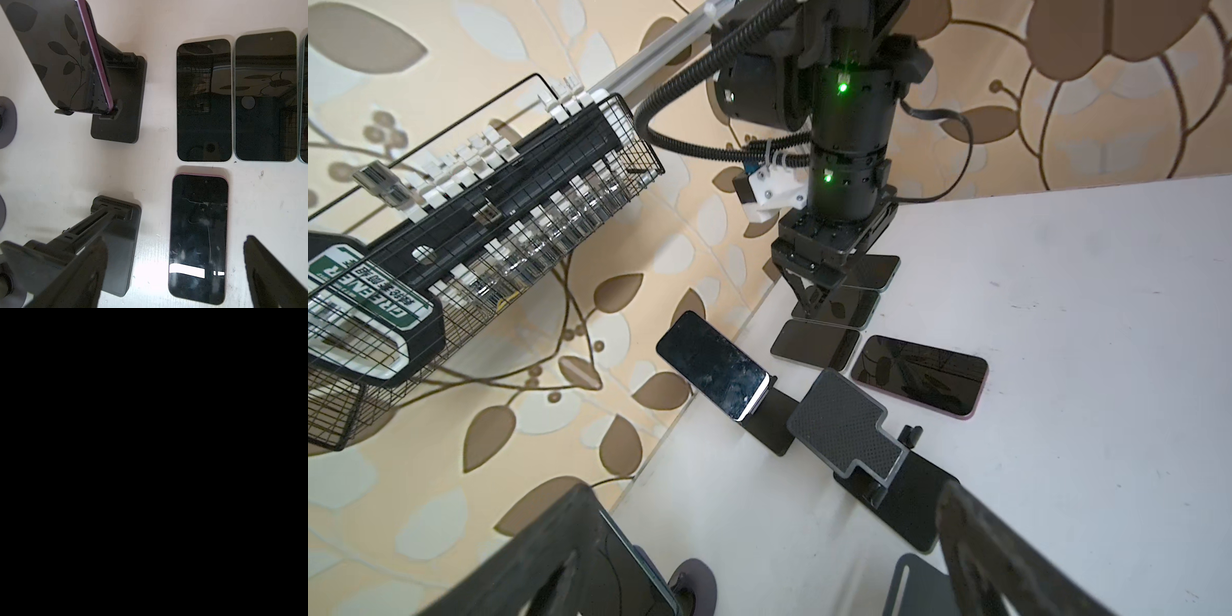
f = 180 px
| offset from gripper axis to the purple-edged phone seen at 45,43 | 109 millimetres left, 90 millimetres up. |
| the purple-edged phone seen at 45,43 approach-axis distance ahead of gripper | 113 millimetres. |
